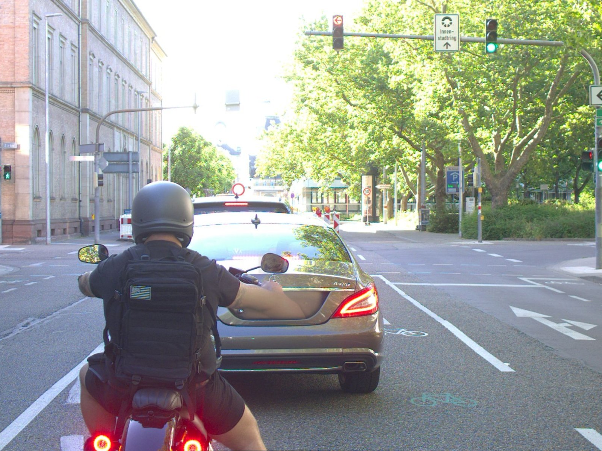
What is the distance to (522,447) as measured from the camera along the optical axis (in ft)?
26.9

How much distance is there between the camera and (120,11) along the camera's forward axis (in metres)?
69.6

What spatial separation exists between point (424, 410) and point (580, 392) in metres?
1.75

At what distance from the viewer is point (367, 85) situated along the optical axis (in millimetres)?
76871

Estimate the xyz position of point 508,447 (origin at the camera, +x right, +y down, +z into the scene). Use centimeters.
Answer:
(132, 141, 825)

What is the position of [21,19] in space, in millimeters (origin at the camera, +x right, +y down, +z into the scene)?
(-10487, -7670, 48148)

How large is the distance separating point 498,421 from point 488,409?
511mm

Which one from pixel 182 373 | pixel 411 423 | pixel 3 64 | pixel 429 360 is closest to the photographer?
pixel 182 373

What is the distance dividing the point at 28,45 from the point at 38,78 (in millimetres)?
1278

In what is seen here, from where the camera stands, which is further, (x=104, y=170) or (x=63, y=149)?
(x=104, y=170)

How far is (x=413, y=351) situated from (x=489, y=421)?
4.14 meters

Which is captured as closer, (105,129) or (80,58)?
(80,58)

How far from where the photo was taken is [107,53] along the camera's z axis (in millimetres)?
64062

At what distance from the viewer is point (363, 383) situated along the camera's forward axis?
9970mm

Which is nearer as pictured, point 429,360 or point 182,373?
point 182,373

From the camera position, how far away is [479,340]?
14620mm

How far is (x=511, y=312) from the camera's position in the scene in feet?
60.8

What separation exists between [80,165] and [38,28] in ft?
34.5

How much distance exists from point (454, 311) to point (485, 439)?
10.0m

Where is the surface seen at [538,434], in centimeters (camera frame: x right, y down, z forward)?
(160, 140, 868)

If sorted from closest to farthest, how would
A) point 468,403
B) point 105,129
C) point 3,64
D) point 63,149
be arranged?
point 468,403, point 3,64, point 63,149, point 105,129

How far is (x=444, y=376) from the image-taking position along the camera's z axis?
11.5 m

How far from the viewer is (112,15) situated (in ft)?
218
